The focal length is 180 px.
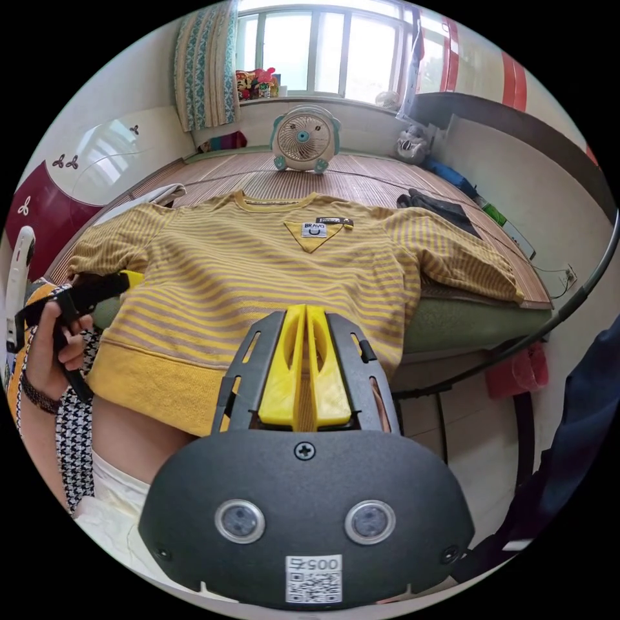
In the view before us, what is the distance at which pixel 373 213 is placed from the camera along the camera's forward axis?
0.46 metres

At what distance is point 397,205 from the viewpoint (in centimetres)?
53.6

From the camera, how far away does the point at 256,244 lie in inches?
14.38

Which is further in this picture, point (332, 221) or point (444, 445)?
point (444, 445)

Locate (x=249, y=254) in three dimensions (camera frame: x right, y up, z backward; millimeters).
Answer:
(-134, 124, -361)

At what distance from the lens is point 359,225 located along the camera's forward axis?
1.434ft

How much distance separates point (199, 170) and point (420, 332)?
1.49 metres

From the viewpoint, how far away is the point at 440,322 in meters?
0.34

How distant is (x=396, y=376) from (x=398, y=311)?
626 millimetres

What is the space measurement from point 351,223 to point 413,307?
0.875 feet

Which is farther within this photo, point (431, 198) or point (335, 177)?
point (335, 177)

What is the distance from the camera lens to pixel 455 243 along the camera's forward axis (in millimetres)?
331

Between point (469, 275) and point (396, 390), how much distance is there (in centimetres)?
59.8

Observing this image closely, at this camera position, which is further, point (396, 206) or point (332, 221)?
point (396, 206)

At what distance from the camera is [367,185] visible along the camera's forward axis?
2.113 ft

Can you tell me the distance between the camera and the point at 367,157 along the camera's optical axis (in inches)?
43.41

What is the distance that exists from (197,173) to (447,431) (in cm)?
201.4

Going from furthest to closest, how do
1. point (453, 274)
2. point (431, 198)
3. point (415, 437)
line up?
1. point (415, 437)
2. point (431, 198)
3. point (453, 274)

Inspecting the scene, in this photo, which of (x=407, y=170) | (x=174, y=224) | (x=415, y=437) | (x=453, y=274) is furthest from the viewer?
(x=407, y=170)

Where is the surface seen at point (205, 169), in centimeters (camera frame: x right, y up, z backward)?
(-71.3, 94.6, -84.6)

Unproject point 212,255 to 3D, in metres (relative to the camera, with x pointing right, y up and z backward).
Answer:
(-0.210, 0.120, -0.337)

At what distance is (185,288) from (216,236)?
167 millimetres

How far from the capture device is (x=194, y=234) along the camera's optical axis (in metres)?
0.38
